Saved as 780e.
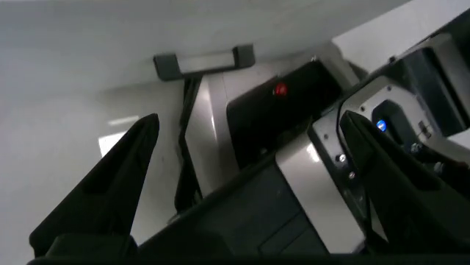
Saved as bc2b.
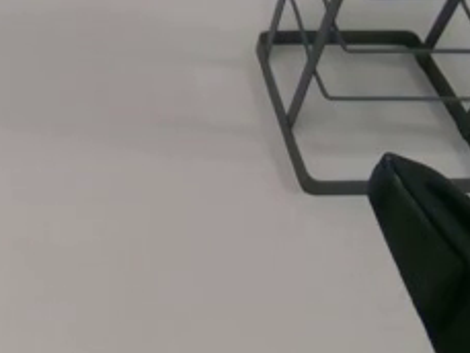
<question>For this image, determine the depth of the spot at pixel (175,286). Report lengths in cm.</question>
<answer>33.0</answer>
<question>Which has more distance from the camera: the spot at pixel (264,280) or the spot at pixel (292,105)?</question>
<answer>spot at pixel (292,105)</answer>
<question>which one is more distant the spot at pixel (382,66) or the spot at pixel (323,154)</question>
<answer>spot at pixel (382,66)</answer>
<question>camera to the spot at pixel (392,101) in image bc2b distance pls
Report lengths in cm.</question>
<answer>46.4</answer>
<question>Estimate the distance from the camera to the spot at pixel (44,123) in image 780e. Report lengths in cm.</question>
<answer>55.1</answer>
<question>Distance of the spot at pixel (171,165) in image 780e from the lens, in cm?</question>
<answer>64.8</answer>
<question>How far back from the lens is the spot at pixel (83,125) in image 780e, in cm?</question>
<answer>57.7</answer>
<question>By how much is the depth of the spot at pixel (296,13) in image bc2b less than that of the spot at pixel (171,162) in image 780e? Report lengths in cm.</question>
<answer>12.8</answer>
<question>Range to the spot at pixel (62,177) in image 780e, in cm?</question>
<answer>57.5</answer>
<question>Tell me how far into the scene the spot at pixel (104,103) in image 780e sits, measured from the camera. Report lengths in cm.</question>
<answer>59.4</answer>
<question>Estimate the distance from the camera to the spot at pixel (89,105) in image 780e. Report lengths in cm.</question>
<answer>58.6</answer>
